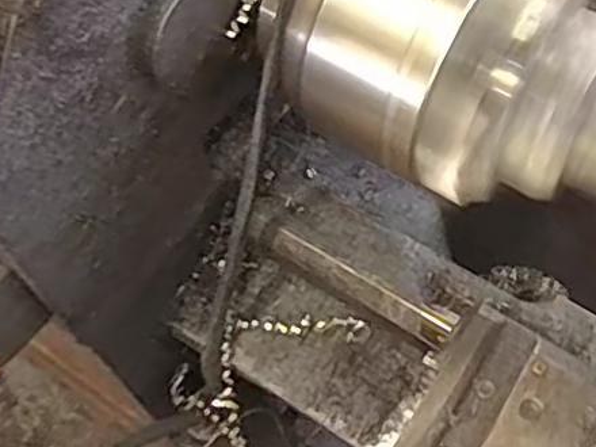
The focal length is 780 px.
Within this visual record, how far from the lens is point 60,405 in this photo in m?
1.49

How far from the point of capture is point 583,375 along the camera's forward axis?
0.59 meters

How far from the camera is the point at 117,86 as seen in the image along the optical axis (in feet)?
1.84

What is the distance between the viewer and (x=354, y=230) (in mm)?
707

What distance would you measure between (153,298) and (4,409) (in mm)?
876

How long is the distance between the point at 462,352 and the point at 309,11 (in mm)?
284

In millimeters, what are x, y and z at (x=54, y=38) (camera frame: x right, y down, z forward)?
(-142, -112, 493)

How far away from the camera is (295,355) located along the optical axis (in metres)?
0.73

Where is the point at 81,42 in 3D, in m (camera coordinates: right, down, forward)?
(-0.132, -0.115, 0.514)

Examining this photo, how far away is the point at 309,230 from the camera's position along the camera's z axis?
716 millimetres

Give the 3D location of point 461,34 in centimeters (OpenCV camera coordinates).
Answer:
(10.8, -12.6, 50.7)

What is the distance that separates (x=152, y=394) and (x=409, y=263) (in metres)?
0.29

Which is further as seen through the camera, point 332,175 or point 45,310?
point 332,175

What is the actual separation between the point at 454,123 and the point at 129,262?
0.30 m

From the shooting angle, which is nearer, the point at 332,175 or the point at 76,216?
the point at 76,216

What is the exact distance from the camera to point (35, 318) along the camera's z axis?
655mm

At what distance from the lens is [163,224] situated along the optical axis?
0.70m

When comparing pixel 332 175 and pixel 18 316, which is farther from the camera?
pixel 332 175

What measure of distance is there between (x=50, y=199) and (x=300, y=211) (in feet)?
0.73

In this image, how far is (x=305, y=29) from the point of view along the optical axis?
1.810 ft

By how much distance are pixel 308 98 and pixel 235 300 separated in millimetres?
241
